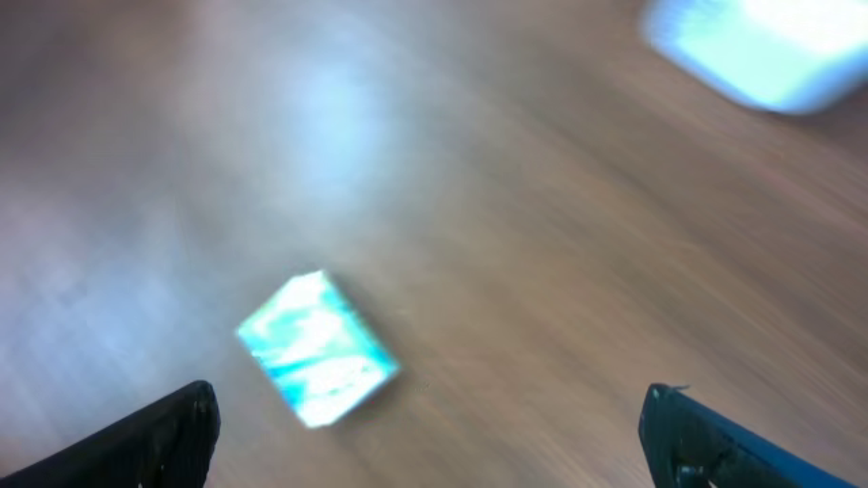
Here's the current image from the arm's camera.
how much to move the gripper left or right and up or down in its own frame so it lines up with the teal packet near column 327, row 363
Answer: 5.9 cm to the left, then 9.6 cm down
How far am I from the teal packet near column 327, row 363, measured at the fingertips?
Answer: 17.0 cm
